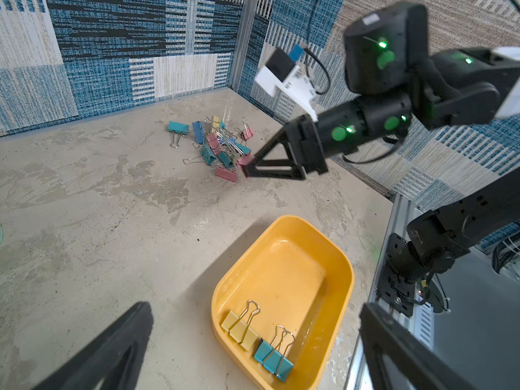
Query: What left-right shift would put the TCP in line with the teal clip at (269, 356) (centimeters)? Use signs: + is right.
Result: +1.6
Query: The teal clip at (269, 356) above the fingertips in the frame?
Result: no
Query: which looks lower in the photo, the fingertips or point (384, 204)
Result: the fingertips
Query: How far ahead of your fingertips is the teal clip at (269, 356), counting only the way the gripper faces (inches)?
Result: 4.2
